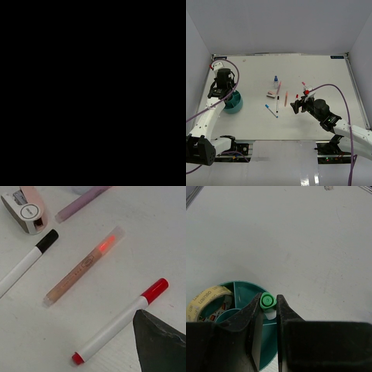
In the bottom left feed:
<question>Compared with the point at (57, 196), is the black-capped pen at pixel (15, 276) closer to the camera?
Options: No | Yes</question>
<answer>Yes</answer>
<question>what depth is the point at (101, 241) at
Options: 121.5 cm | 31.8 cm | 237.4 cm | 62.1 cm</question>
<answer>31.8 cm</answer>
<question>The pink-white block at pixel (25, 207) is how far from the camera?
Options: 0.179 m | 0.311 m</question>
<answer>0.311 m</answer>
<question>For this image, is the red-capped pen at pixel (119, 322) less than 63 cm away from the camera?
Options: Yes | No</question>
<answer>Yes</answer>
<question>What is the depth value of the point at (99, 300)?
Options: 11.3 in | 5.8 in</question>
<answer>11.3 in</answer>
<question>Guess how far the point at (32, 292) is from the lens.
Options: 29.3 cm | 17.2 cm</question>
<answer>29.3 cm</answer>
